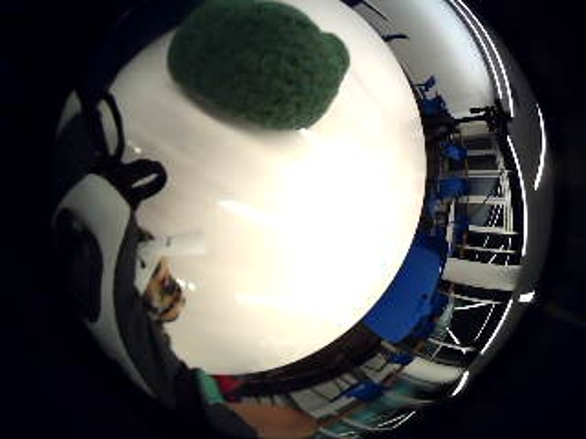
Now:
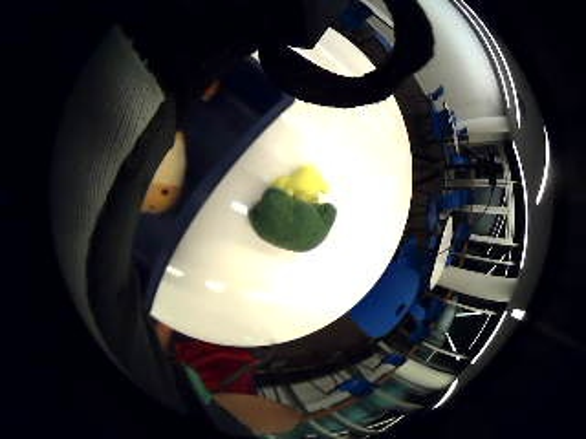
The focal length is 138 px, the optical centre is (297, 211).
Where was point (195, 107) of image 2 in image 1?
out of view
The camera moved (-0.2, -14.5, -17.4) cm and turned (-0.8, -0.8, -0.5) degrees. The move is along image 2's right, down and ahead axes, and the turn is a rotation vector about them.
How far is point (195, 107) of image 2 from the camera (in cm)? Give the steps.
Match in image 1: out of view, so can't triangulate
Depth: about 17.0 cm
